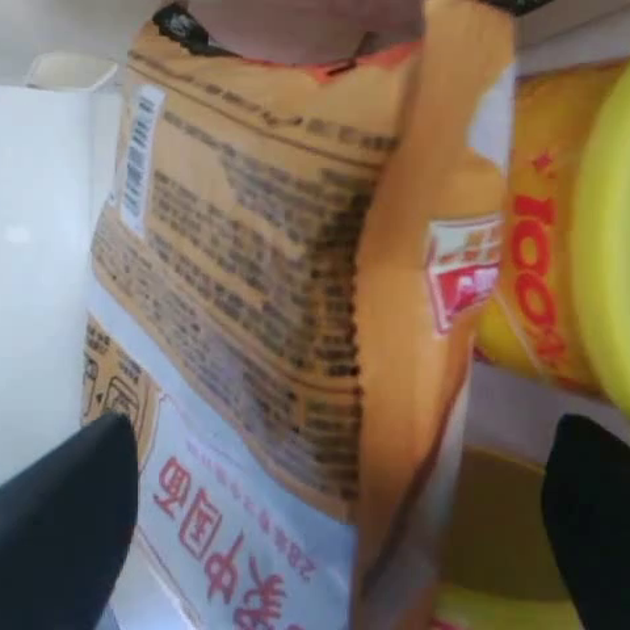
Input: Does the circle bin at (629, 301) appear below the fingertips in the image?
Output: no
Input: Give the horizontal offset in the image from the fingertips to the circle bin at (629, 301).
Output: 42 mm right
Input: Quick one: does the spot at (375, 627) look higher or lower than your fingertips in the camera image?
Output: lower
